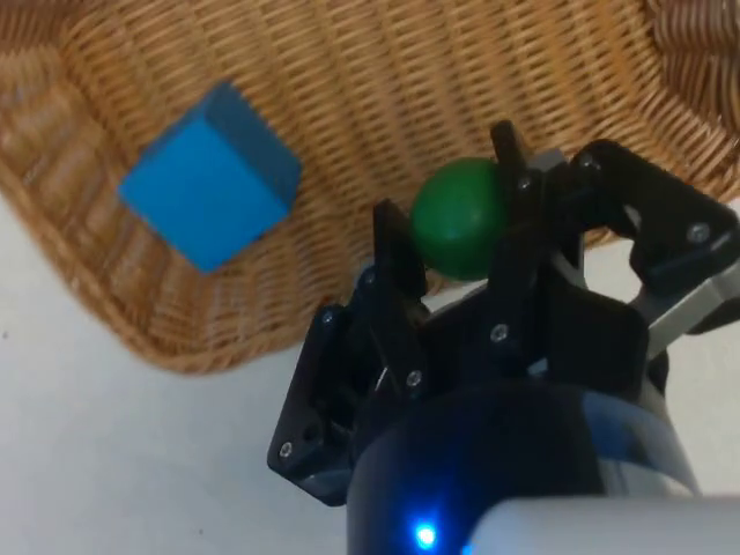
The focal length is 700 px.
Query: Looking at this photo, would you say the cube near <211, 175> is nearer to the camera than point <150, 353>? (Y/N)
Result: Y
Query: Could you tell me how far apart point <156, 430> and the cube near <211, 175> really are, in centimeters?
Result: 21.8
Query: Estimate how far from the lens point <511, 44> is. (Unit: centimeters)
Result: 30.3
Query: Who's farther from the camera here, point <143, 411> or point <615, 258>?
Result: point <143, 411>
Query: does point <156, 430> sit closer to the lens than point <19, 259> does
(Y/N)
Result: N
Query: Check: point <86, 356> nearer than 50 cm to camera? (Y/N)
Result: Y
